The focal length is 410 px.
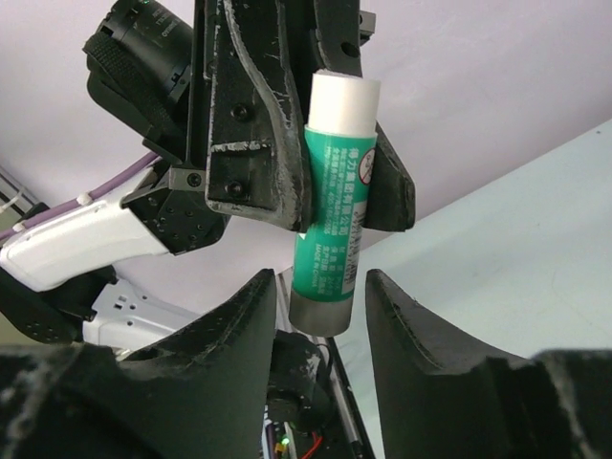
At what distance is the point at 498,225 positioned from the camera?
0.65 m

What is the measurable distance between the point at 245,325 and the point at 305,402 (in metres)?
0.41

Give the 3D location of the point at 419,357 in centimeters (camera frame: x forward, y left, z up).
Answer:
(7.2, -2.0, -2.3)

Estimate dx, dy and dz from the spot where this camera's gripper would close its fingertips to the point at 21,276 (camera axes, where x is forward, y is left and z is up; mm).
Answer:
(229, 262, -25)

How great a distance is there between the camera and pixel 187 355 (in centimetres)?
7.4

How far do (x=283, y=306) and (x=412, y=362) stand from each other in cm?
67.6

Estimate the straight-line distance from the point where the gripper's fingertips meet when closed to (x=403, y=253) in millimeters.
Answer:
570

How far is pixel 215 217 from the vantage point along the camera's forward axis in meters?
0.28

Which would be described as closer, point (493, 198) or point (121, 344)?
point (121, 344)

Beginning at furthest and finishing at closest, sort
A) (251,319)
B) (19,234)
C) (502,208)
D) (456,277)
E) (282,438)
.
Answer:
(502,208)
(456,277)
(282,438)
(19,234)
(251,319)

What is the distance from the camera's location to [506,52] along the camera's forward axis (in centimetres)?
65.8

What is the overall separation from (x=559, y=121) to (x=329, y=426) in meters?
0.67

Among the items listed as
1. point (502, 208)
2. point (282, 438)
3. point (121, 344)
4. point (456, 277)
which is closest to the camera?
point (121, 344)

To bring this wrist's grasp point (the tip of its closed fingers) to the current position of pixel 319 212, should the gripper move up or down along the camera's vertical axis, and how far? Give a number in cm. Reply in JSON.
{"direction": "up", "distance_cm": 2.2}

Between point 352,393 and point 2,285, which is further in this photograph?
point 352,393

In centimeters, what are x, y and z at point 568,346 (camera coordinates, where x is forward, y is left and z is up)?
(46.8, -30.9, -13.8)

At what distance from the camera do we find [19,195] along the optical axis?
0.60 m

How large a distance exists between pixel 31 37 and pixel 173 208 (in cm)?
40.0

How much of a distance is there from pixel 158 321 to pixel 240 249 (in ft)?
1.07

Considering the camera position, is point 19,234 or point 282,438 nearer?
point 19,234

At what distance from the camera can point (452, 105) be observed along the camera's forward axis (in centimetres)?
69.1

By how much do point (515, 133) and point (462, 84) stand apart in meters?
0.16

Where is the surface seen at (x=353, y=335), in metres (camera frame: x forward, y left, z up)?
(0.620, -0.072, -0.160)

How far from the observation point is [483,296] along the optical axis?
566mm

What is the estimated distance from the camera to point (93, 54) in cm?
22.3

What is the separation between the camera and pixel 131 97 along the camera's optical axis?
0.777ft

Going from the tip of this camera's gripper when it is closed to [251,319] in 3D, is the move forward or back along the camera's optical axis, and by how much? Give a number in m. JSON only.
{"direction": "back", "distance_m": 0.052}
